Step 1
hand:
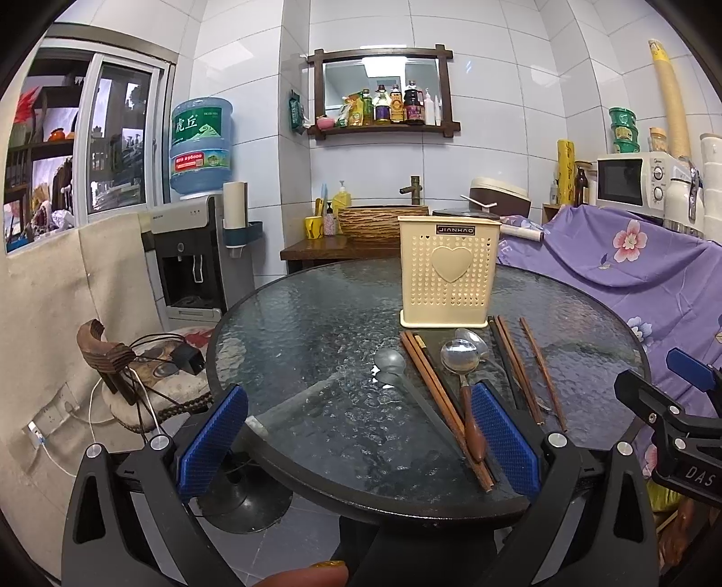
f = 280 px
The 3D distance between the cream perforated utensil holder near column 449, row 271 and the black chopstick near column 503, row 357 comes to 13.6 cm.
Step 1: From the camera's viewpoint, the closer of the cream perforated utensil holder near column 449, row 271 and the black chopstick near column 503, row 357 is the black chopstick.
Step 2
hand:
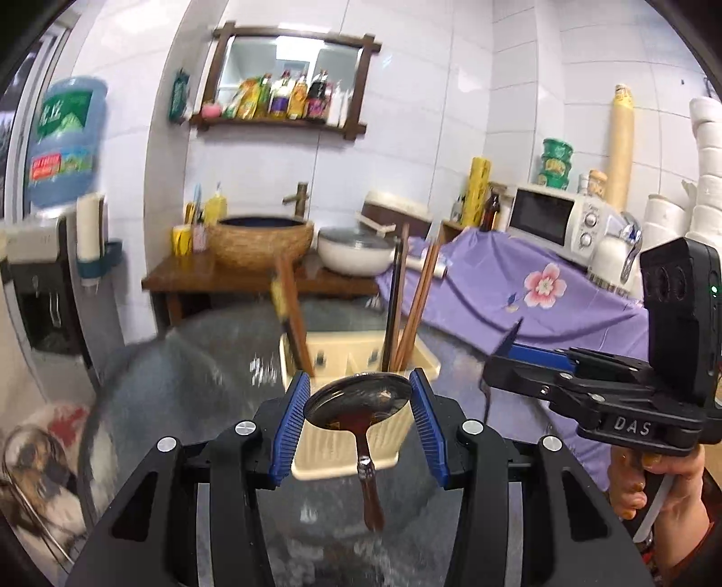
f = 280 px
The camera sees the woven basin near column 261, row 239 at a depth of 77.8 cm.
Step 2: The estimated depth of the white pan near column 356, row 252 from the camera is 86.8 cm.
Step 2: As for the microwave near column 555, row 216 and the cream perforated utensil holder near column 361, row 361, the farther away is the microwave.
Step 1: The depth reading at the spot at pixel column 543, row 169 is 116.5 cm.
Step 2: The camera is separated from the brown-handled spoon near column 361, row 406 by 12.1 cm.
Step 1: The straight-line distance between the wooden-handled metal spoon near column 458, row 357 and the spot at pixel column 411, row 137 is 131.7 cm.
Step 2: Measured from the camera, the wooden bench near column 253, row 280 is 79.4 cm away.
